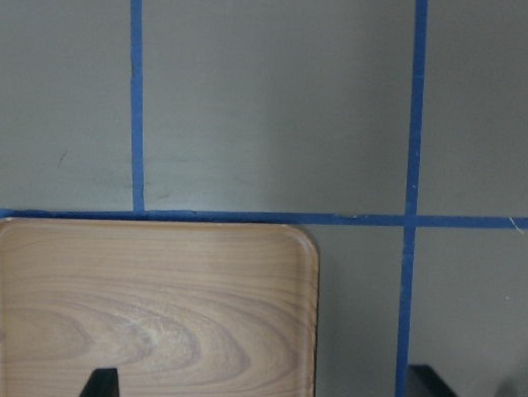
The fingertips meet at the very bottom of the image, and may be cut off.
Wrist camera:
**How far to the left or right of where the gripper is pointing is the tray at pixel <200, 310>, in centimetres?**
From here, 3.5 cm to the left.

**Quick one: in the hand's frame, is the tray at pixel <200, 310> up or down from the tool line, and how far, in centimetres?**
It's 6.7 cm down.

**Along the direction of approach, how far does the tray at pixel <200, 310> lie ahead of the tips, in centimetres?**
27.1 cm ahead.

